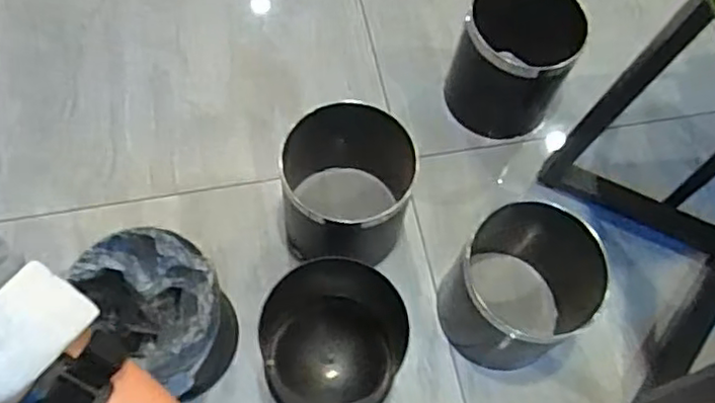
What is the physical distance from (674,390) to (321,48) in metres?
0.952

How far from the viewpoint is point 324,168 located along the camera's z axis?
1290 mm

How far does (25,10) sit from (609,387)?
1417 millimetres

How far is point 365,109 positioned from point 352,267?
0.283 m

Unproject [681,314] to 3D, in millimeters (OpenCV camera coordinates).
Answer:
(596, 208, 1223)

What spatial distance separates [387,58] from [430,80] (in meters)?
0.108

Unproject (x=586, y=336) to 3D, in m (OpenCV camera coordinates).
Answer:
(0.408, 0.240, 1.180)

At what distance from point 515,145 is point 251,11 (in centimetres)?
64.6

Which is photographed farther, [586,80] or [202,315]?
[586,80]

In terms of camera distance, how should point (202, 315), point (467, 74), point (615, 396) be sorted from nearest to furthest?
point (202, 315) → point (615, 396) → point (467, 74)

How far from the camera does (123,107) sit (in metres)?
1.371

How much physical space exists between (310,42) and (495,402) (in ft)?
2.733

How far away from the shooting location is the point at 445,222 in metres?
1.326

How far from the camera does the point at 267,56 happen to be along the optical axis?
1.440 m

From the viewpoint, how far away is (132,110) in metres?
1.369

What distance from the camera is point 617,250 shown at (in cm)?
124.6

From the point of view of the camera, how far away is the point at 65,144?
1.349 meters

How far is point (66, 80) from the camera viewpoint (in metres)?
1.392

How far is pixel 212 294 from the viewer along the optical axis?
0.950 m

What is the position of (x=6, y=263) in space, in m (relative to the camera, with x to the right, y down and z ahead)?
(-0.173, 0.031, 0.327)

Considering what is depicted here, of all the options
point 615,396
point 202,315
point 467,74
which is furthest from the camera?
point 467,74

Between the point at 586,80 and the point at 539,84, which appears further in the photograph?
the point at 586,80
